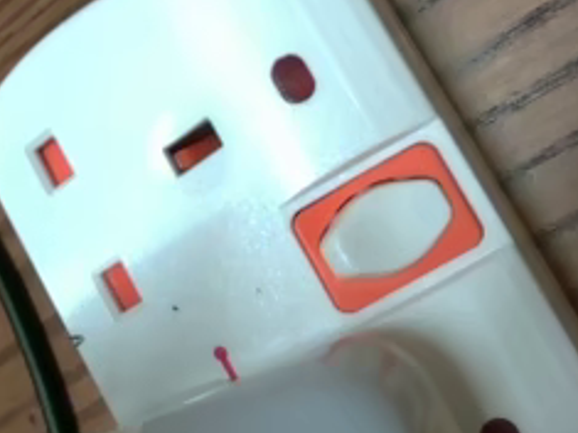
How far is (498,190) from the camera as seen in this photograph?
11.8 centimetres

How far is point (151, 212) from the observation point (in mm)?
117

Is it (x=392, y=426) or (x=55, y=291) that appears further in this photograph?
(x=55, y=291)

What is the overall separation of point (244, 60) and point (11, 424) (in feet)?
0.326

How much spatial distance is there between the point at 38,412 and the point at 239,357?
6.9 cm

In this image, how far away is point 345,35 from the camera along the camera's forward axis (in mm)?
109

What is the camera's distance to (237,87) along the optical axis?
0.363 ft

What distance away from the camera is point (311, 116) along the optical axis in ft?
0.356

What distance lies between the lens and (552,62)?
121 mm

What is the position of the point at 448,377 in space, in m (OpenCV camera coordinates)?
(0.020, 0.021, 0.103)

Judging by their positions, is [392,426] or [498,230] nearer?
[392,426]

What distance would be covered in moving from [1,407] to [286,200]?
9.2 centimetres

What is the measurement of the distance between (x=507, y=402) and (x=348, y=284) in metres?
0.025

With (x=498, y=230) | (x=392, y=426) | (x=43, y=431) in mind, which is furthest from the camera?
(x=43, y=431)

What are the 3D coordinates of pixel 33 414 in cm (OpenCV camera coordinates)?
(-5.3, 4.1, 16.1)

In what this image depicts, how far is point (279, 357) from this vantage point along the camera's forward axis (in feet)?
0.362

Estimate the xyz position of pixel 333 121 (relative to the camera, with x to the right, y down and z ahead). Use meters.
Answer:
(0.006, -0.012, 0.108)

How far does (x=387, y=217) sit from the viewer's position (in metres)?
0.107

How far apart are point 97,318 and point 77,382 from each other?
4.0 cm

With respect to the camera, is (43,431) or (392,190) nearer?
(392,190)

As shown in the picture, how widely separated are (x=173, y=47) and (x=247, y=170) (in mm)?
21

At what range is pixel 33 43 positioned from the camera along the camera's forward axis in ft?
0.498

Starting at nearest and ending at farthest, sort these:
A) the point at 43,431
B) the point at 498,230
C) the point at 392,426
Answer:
the point at 392,426 → the point at 498,230 → the point at 43,431
